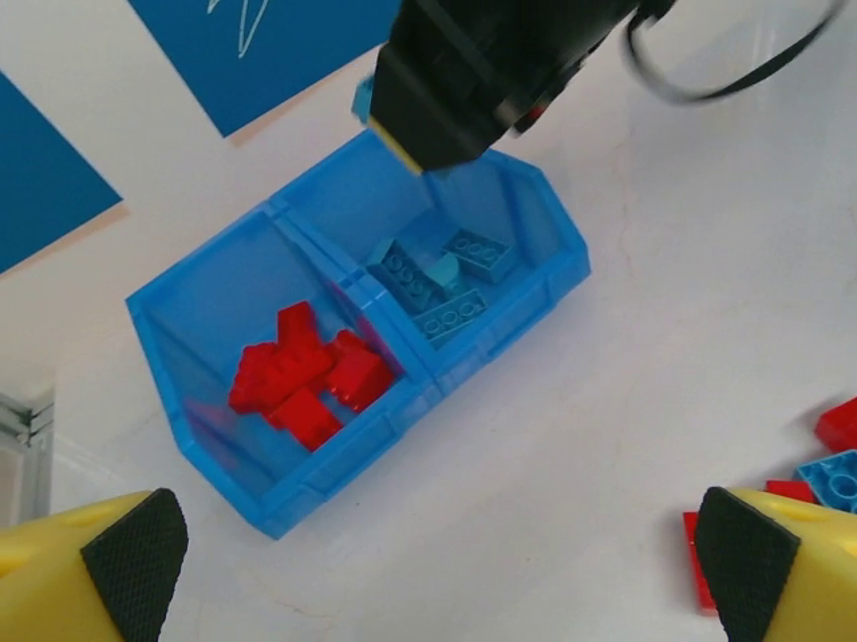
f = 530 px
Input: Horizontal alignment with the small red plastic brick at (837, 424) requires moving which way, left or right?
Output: Right
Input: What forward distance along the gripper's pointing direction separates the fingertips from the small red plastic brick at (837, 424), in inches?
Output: 6.6 inches
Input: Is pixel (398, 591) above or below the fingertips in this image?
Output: Below
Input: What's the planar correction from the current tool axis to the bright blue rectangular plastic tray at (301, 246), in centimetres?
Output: Left by 10.4 centimetres; down by 5.5 centimetres
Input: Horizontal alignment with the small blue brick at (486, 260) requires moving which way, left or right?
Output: Right
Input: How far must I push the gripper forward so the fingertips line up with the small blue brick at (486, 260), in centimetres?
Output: 36.8 centimetres
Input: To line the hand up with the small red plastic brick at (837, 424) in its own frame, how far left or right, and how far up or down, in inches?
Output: Right by 8.8 inches; down by 4.1 inches
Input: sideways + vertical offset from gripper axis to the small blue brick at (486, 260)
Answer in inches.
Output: Right by 1.8 inches; down by 3.1 inches
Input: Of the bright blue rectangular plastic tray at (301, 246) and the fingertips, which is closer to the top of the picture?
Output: The bright blue rectangular plastic tray at (301, 246)
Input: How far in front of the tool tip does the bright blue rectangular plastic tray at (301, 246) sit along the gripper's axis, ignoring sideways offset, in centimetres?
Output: 32.9 centimetres
